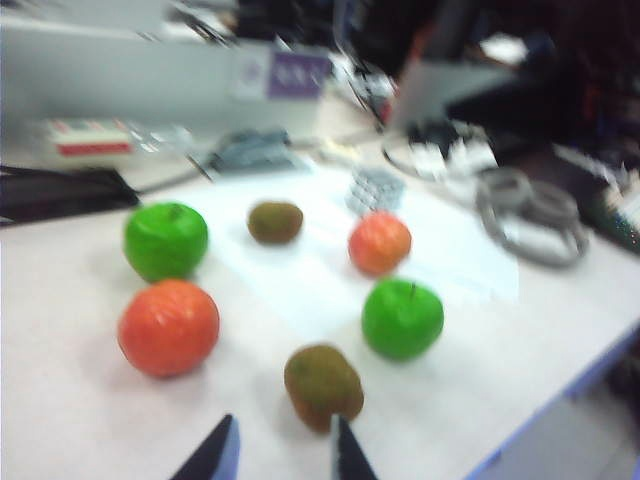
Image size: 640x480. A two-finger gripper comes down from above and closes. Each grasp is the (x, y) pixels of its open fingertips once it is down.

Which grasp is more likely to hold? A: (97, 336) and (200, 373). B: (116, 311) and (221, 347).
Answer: B

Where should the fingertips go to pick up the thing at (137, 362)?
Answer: [[107, 331], [227, 329]]

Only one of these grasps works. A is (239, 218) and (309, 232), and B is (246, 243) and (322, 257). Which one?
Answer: A

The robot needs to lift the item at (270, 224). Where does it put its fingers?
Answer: [[240, 225], [308, 230]]

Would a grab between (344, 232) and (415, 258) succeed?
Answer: Yes

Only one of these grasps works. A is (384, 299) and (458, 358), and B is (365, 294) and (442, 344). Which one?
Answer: B

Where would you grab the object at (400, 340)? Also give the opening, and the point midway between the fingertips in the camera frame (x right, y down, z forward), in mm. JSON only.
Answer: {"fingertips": [[363, 295], [442, 346]], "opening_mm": 90, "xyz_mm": [71, 76, 440]}

